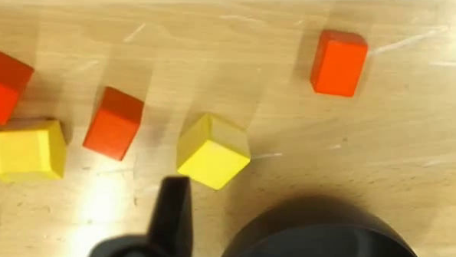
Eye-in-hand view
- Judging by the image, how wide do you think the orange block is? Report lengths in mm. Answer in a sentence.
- Measured across, the orange block comes to 33 millimetres.
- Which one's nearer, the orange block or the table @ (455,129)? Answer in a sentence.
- Between the orange block and the table, the one closer to the camera is the orange block.
